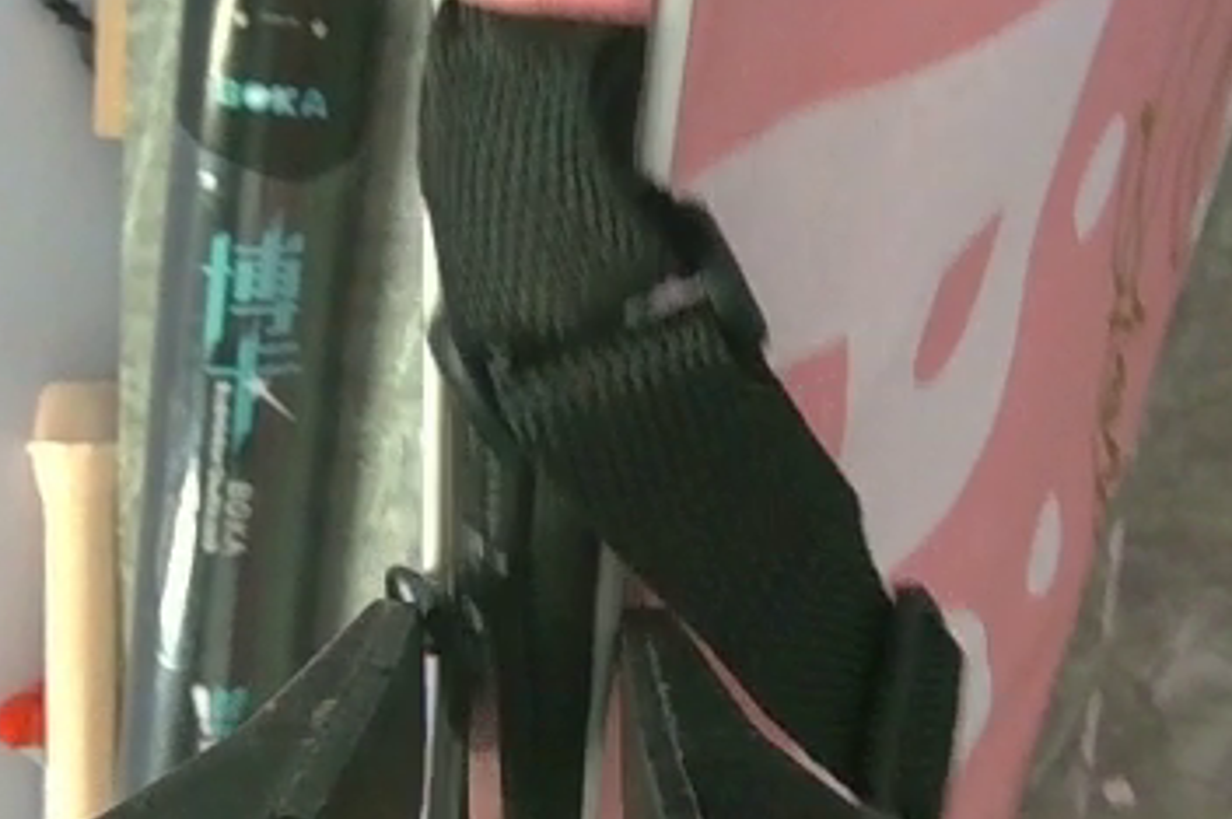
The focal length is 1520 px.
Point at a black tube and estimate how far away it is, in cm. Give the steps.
Position in the image: (281, 36)
Endpoints: (153, 377), (341, 394)
Size in pixels = sqrt((341 - 153)**2 + (394 - 377)**2) = 189 px
Real size ~ 6.6 cm
Distance = focal length * real size / size in pixels = 1520 * 6.6 / 189 = 53.1 cm
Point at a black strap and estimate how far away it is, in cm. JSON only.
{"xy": [603, 320], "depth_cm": 11.6}
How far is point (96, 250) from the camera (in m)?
0.746
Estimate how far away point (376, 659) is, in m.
0.122
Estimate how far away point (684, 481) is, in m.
0.121
